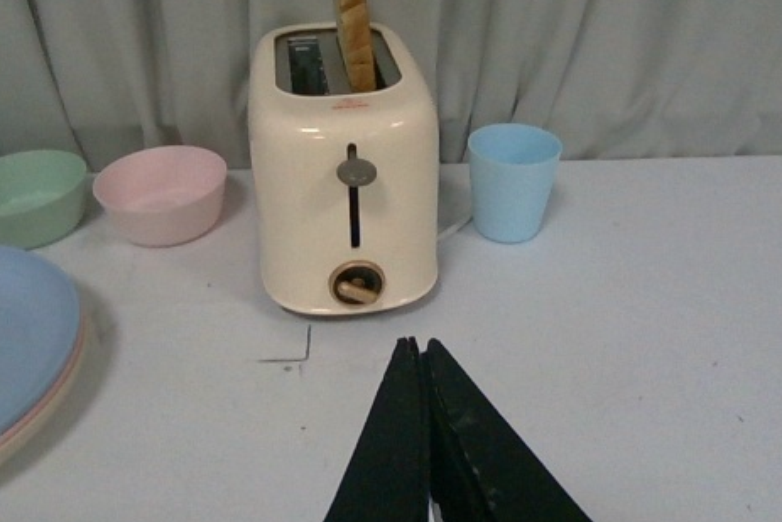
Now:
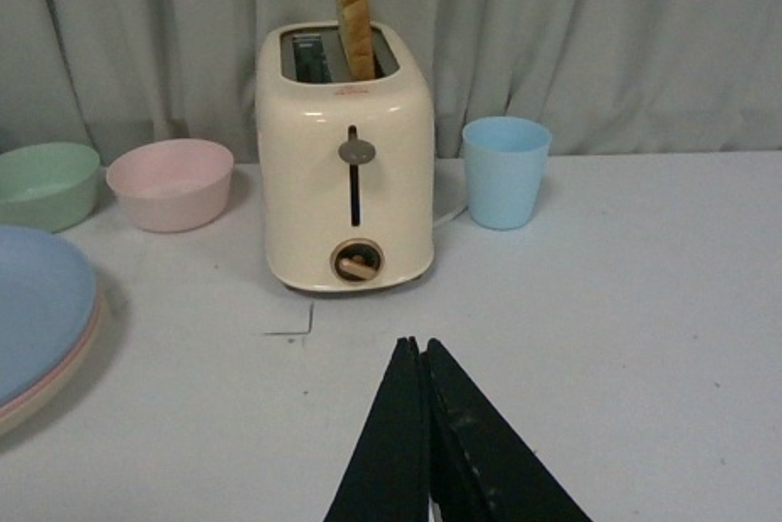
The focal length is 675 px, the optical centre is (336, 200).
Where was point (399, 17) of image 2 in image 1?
[400, 17]
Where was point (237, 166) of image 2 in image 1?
[230, 173]
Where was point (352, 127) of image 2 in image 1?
[351, 145]
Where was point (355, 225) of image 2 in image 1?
[355, 247]
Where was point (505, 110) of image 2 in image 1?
[513, 114]
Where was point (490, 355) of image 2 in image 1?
[499, 385]
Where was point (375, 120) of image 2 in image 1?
[376, 137]
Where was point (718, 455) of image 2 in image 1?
[744, 499]
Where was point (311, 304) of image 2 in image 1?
[308, 328]
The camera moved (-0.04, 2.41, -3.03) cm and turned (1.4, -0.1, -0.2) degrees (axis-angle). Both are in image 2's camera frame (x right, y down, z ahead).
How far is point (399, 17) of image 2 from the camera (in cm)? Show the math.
In image 1: (400, 17)
Lens distortion: small
With the camera's turn undone = (400, 17) rotated by (-1.4, 0.1, 0.2) degrees = (401, 35)
Shift in y = 35 - 17 = 18 px
Pixels from centre = 35 - 200 = -165 px
Depth = (focal length * move down - pixels from centre * move ahead) / shift = (675 * 2.41 - (-165) * (-3.03)) / 18 = (1626.75 - 499.95) / 18 = 1126.8 / 18 = 62.6 cm
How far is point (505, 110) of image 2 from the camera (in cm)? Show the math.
In image 1: (513, 114)
Lens distortion: small
With the camera's turn undone = (513, 114) rotated by (-1.4, 0.1, 0.2) degrees = (514, 131)
Shift in y = 131 - 110 = 21 px
Pixels from centre = 131 - 200 = -69 px
Depth = (focal length * move down - pixels from centre * move ahead) / shift = (675 * 2.41 - (-69) * (-3.03)) / 21 = (1626.75 - 209.07) / 21 = 1417.68 / 21 = 67.5 cm
